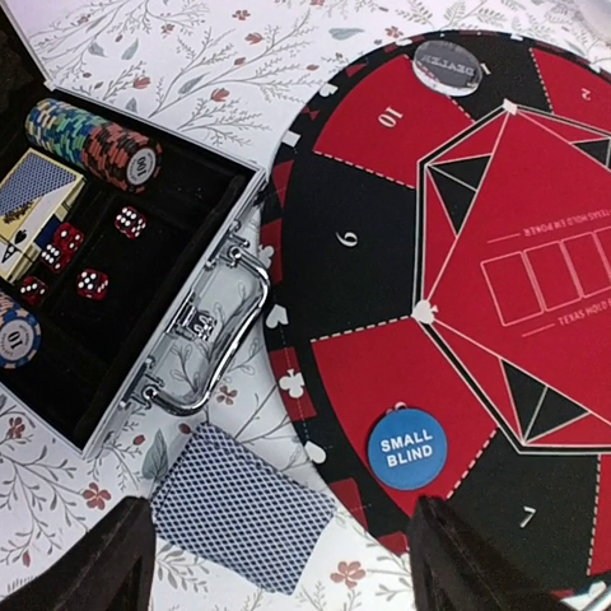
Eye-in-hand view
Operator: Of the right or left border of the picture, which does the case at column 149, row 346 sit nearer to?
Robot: left
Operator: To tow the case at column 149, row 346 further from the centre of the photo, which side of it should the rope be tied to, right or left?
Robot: left
